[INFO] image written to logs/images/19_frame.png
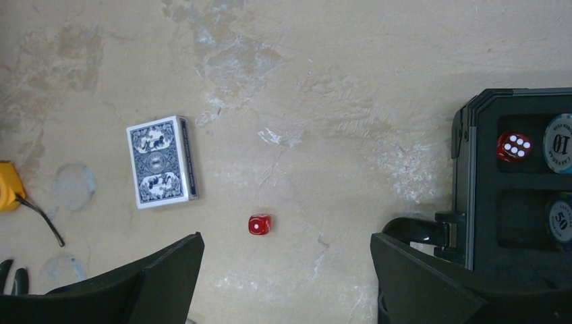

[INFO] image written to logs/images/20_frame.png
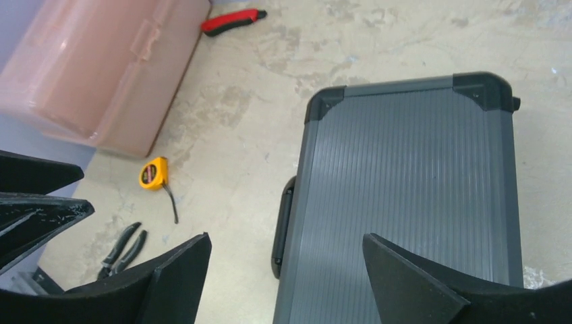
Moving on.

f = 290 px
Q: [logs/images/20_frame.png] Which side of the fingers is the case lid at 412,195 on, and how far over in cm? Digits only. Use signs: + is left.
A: -11.6
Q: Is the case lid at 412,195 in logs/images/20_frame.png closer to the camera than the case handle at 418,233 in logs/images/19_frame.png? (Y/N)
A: N
